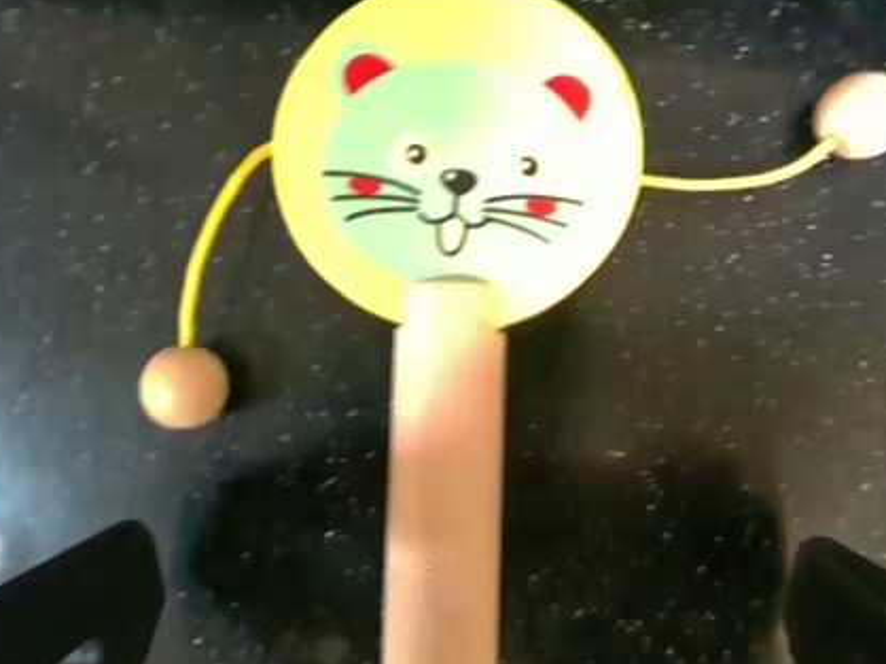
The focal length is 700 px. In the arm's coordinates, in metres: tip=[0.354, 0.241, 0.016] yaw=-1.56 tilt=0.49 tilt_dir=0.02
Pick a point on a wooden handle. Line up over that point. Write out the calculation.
Wooden handle: at (441, 588)
Spot straight below the gripper: (475, 542)
Offset right in the picture ≈ -0.004 m
Offset up in the picture ≈ -0.003 m
Picture right, in the arm's axes = (cos(yaw), sin(yaw)) = (cos(-1.56), sin(-1.56)) = (0.011, -1.000)
Picture up, in the arm's axes = (-sin(yaw), cos(yaw)) = (1.000, 0.011)
Move = offset right × picture right + offset up × picture up = -0.004 × (0.011, -1.000) + (-0.003) × (1.000, 0.011) = (-0.003, 0.004) m
Target = tip + move = (0.354, 0.241) + (-0.003, 0.004) = (0.351, 0.245) m
Distance to move = √((-0.003)² + 0.004²) = 0.005 m
Lined up before moving (within 0.02 m)? 0.005 < 0.02, so yes
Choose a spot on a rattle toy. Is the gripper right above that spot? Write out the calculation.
Rattle toy: at (461, 177)
Spot straight below the gripper: (475, 542)
Offset right in the picture ≈ -0.003 m
Offset up in the picture ≈ 0.050 m
Picture right, in the arm's axes = (cos(yaw), sin(yaw)) = (cos(-1.56), sin(-1.56)) = (0.011, -1.000)
Picture up, in the arm's axes = (-sin(yaw), cos(yaw)) = (1.000, 0.011)
Move = offset right × picture right + offset up × picture up = -0.003 × (0.011, -1.000) + 0.050 × (1.000, 0.011) = (0.050, 0.004) m
Target = tip + move = (0.354, 0.241) + (0.050, 0.004) = (0.404, 0.245) m
Distance to move = √(0.050² + 0.004²) = 0.050 m
Lined up (within 0.02 m)? 0.050 ≥ 0.02, so no
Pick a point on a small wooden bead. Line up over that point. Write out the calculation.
Small wooden bead: at (865, 109)
Spot straight below the gripper: (475, 542)
Offset right in the picture ≈ 0.052 m
Offset up in the picture ≈ 0.061 m
Picture right, in the arm's axes = (cos(yaw), sin(yaw)) = (cos(-1.56), sin(-1.56)) = (0.011, -1.000)
Picture up, in the arm's axes = (-sin(yaw), cos(yaw)) = (1.000, 0.011)
Move = offset right × picture right + offset up × picture up = 0.052 × (0.011, -1.000) + 0.061 × (1.000, 0.011) = (0.062, -0.051) m
Target = tip + move = (0.354, 0.241) + (0.062, -0.051) = (0.416, 0.190) m
Distance to move = √(0.062² + (-0.051)²) = 0.080 m
Lined up before moving (within 0.02 m)? 0.080 ≥ 0.02, so no
